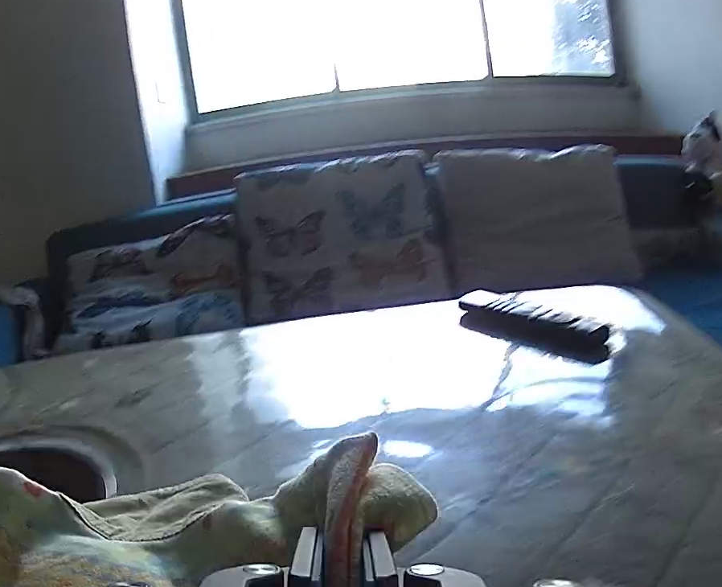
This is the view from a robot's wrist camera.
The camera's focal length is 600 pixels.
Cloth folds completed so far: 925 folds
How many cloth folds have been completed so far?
So far, 925 folds have been completed.

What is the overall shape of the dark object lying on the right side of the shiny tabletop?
Long, thin bar

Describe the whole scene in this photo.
A gripper holds a patterned cloth over a glossy, stone-look tabletop that also has a long dark object on it. Behind the table is a blue sofa with pale cushions, some printed with butterflies. Bright daylight comes through a window above the sofa and reflects off the table.

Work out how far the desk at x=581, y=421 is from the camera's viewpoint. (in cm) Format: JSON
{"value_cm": 36.7}

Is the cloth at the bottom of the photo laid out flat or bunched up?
The cloth is bunched up, with part of it pinched between the gripper's jaws.

